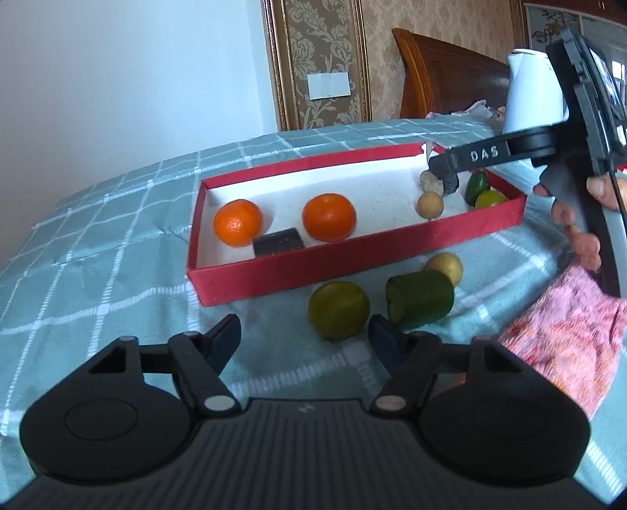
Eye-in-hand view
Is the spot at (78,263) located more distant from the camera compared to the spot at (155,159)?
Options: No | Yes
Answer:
No
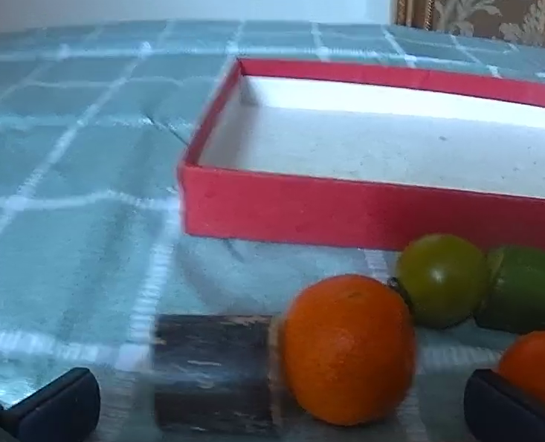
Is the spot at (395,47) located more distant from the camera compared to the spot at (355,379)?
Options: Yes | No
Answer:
Yes
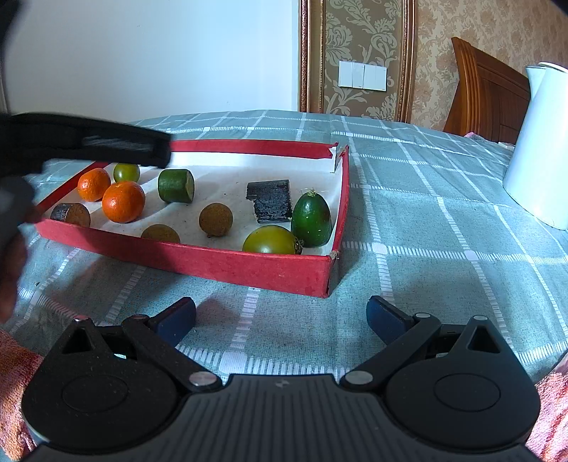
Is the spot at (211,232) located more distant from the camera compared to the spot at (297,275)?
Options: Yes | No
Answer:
Yes
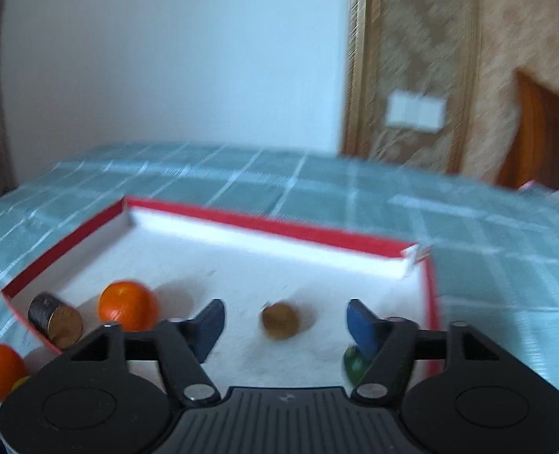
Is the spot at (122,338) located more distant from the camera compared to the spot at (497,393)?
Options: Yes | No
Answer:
Yes
